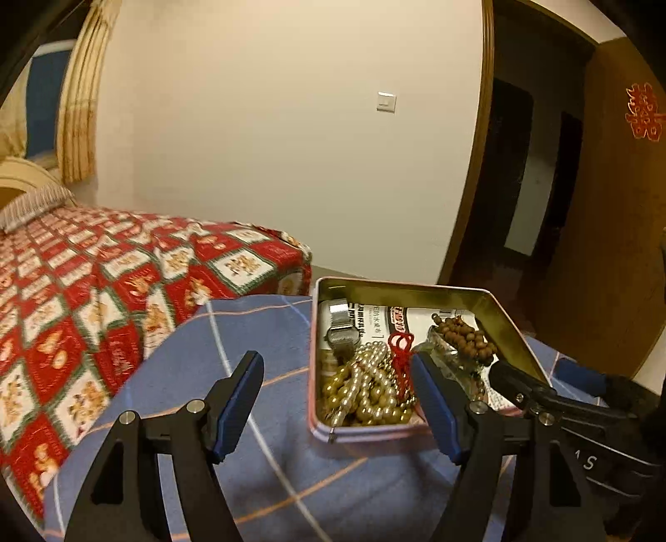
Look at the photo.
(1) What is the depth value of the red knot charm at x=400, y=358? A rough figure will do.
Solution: 18 cm
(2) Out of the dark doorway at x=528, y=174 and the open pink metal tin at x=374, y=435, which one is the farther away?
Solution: The dark doorway
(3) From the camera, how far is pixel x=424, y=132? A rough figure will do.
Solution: 98 cm
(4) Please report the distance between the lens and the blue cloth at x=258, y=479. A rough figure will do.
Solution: 12 cm
